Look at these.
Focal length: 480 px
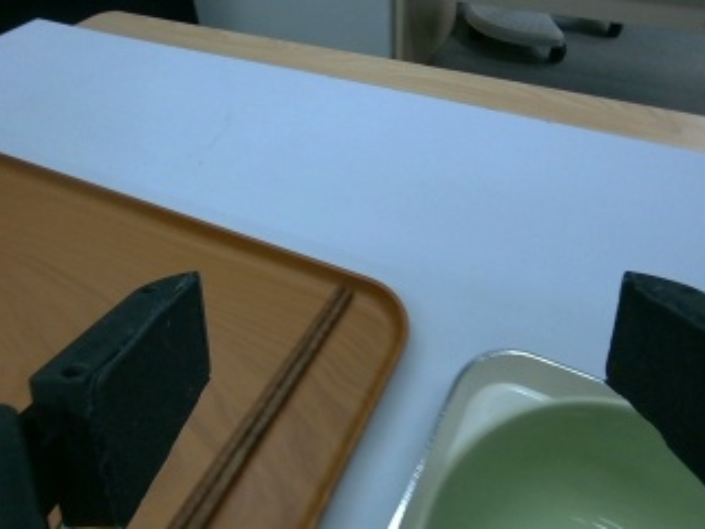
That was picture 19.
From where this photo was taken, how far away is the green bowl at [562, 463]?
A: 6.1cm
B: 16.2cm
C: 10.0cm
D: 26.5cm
B
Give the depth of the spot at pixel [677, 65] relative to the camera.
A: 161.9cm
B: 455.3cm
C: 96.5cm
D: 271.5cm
A
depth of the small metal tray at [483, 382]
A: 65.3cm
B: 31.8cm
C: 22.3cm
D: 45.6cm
C
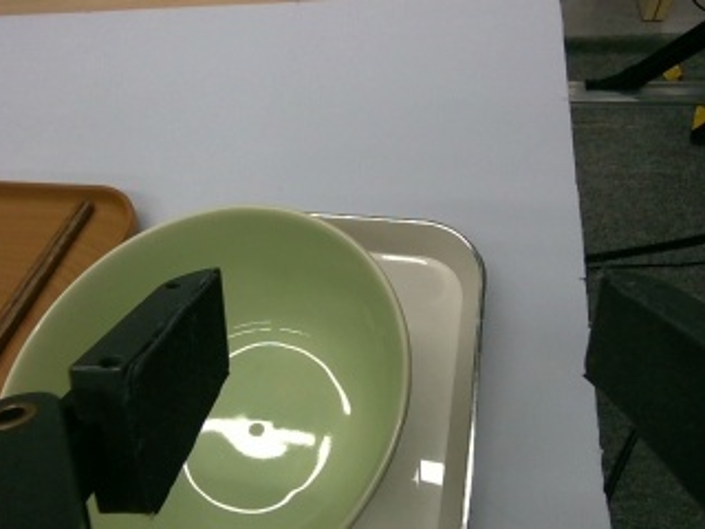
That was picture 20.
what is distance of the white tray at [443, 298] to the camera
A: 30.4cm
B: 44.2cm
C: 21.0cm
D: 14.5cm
C
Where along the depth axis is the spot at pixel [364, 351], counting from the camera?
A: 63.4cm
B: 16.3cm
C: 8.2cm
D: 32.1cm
B
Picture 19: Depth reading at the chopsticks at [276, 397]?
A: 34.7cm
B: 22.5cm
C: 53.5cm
B
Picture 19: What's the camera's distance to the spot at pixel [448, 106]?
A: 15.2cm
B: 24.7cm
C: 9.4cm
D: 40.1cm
D
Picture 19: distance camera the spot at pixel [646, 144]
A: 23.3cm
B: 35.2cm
B
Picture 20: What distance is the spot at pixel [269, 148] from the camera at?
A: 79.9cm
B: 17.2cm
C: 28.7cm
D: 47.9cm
C
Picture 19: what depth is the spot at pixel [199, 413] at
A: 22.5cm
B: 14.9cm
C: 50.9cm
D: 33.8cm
A
